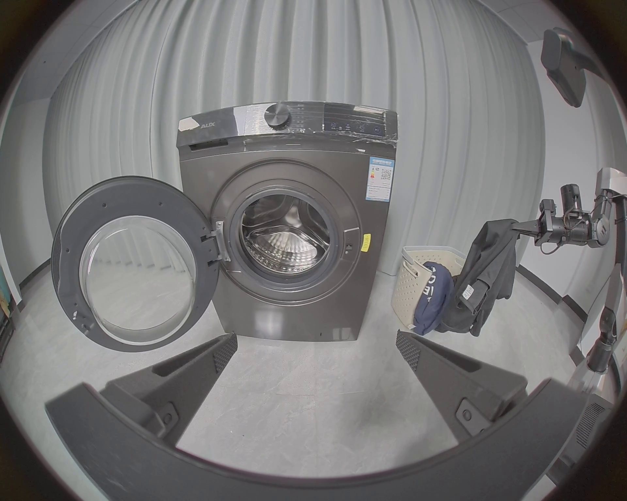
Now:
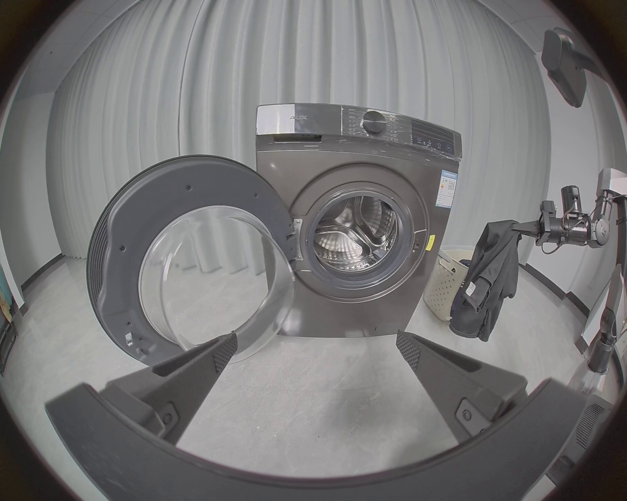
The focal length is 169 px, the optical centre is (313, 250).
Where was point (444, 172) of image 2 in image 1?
[373, 159]
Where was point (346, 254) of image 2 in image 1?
[296, 255]
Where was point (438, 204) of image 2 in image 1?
[369, 197]
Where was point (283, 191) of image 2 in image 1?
[201, 196]
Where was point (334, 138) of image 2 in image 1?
[239, 139]
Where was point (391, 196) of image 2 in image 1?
[307, 193]
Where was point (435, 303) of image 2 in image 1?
[401, 309]
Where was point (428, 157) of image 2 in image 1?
[348, 143]
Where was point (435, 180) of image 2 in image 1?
[362, 170]
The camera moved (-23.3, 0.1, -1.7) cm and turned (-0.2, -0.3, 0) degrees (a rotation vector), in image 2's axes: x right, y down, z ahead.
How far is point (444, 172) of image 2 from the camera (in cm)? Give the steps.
Same point in image 1: (373, 159)
Lens distortion: too large to triangulate
Depth by eye: about 39.3 cm
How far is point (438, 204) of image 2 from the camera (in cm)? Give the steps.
Same point in image 1: (369, 197)
Lens distortion: too large to triangulate
Depth by eye: about 43.7 cm
